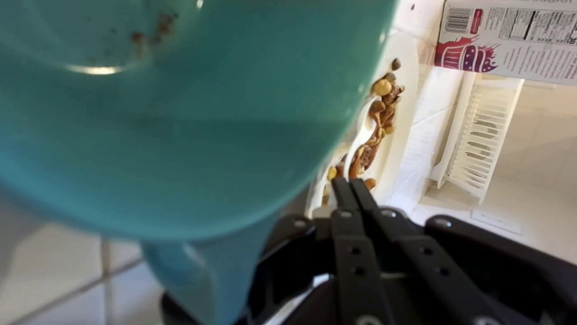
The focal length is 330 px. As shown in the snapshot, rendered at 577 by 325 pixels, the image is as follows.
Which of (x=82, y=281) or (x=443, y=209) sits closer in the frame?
(x=82, y=281)

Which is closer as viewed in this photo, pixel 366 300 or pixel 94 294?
pixel 366 300

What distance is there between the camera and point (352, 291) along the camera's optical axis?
0.079 metres

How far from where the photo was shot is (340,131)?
0.293 feet

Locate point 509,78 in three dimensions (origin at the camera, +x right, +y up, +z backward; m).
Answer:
(0.566, 0.218, -0.854)

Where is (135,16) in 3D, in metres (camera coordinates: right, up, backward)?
(-0.041, 0.039, -0.088)

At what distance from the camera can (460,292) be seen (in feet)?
0.256

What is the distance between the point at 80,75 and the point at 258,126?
45 mm

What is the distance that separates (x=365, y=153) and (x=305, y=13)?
207 mm

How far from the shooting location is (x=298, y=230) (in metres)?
0.115

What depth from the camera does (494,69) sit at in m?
0.447

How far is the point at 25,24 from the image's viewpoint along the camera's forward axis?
0.067 meters

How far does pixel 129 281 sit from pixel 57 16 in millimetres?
96

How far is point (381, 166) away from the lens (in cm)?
33.9

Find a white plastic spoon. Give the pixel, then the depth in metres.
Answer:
(363, 135), 0.278 metres

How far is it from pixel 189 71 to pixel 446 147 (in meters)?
0.928

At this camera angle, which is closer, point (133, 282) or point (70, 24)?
point (70, 24)

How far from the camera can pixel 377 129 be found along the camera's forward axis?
0.296 metres
